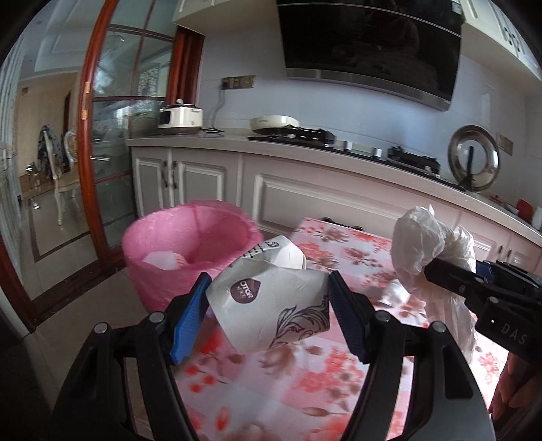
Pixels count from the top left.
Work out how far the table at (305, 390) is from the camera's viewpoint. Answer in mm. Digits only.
183
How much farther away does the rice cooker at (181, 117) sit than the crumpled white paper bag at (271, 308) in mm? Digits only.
917
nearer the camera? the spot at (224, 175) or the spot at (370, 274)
spot at (370, 274)
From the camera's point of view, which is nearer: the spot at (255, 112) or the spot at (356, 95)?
spot at (356, 95)
